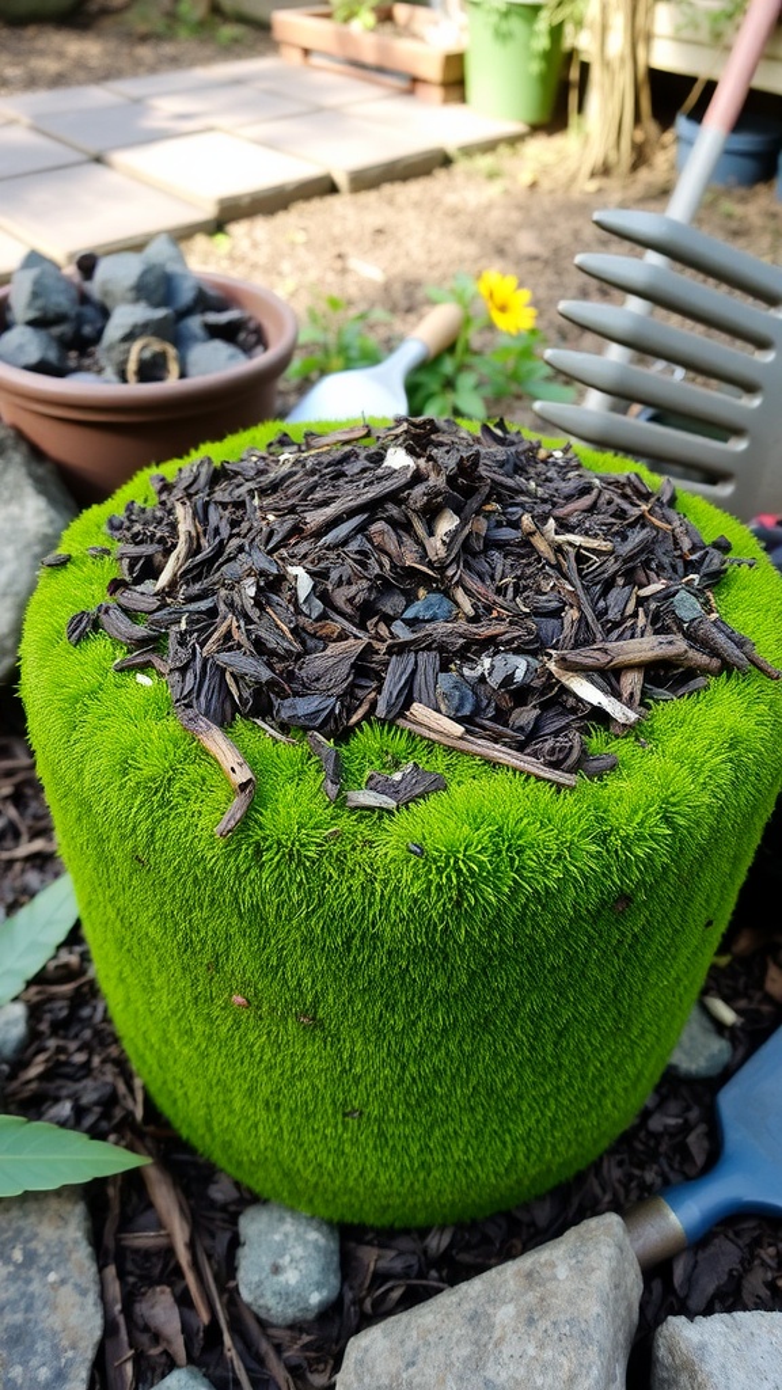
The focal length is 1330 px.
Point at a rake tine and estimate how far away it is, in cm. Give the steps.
Position in the image: (649, 443)
Edges: (535, 406), (737, 470)
Apparent size = √((737 − 535)² + (470 − 406)²) = 212 px
Real size ≈ 17.8 cm
Depth = focal length × real size / apparent size = 1330 × 17.8 / 212 = 111.7 cm
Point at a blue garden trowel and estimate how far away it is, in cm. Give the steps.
Position in the image: (382, 375)
Edges: (291, 421), (463, 319)
Apparent size = √((463 − 291)² + (421 − 319)²) = 200 px
Real size ≈ 20.3 cm
Depth = focal length × real size / apparent size = 1330 × 20.3 / 200 = 135.0 cm
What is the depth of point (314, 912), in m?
0.701
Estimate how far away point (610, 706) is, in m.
0.754
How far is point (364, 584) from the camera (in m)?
0.792
